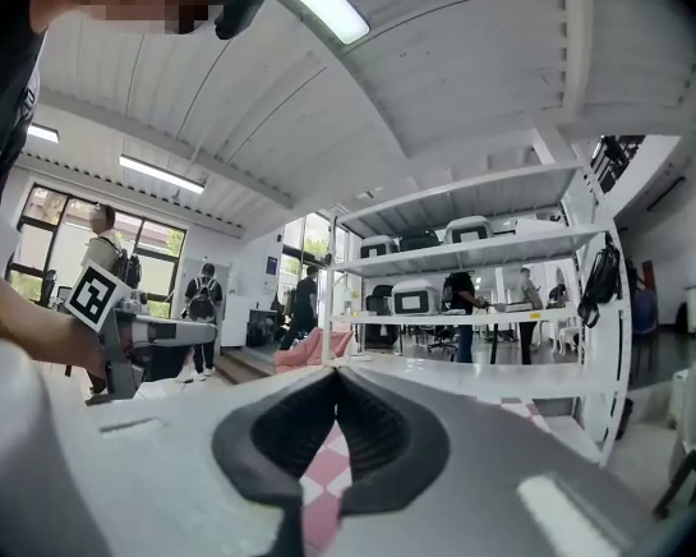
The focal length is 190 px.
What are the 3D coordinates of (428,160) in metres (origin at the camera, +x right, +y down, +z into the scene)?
(0.905, -1.297, 1.856)

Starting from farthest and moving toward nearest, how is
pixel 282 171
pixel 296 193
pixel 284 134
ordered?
pixel 296 193
pixel 282 171
pixel 284 134

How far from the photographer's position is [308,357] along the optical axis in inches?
87.84

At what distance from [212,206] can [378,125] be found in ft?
11.312

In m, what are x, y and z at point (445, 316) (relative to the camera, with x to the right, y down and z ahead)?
(0.565, 0.220, 1.058)

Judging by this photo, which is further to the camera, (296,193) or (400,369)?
(296,193)

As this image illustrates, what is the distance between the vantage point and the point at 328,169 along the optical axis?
239.5 centimetres

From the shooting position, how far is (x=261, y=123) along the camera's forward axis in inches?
63.73

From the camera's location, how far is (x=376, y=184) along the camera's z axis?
2.290 meters

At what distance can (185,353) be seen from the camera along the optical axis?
8.00 inches

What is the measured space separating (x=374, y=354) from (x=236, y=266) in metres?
3.846

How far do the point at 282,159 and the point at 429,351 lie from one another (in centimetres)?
443.9

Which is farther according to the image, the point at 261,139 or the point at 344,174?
the point at 344,174

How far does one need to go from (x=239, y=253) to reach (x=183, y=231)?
1408 millimetres

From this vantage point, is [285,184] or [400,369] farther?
[285,184]

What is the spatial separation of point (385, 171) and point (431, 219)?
3.358 feet

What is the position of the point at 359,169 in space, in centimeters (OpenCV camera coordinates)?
(16.8, -146.8, 238.0)

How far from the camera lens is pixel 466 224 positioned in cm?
120.6

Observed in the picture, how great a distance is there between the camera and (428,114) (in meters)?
1.523

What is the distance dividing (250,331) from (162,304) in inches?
80.13

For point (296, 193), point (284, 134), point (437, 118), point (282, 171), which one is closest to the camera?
point (437, 118)

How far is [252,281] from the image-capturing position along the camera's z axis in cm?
442.6

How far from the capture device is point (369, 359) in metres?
1.520
